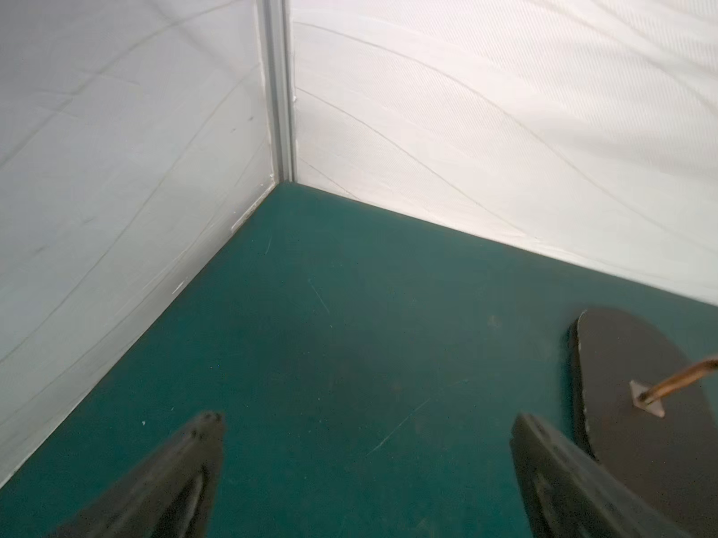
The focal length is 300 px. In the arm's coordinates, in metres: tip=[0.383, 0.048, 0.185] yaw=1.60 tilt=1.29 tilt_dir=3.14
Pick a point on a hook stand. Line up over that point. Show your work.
Hook stand: pixel (641, 401)
Going straight down, the gripper lands at: (340, 529)
Offset right in the picture ≈ 0.271 m
Offset up in the picture ≈ 0.087 m
Picture right, in the arm's axes = (cos(yaw), sin(yaw)) = (cos(1.60), sin(1.60)) = (-0.029, 1.000)
Picture up, in the arm's axes = (-sin(yaw), cos(yaw)) = (-1.000, -0.029)
Move = offset right × picture right + offset up × picture up = 0.271 × (-0.029, 1.000) + 0.087 × (-1.000, -0.029) = (-0.095, 0.268) m
Goal = tip + move = (0.383, 0.048) + (-0.095, 0.268) = (0.288, 0.316) m
Length of the move = √((-0.095)² + 0.268²) = 0.284 m
Lined up already (within 0.02 m)? 0.284 ≥ 0.02, so no
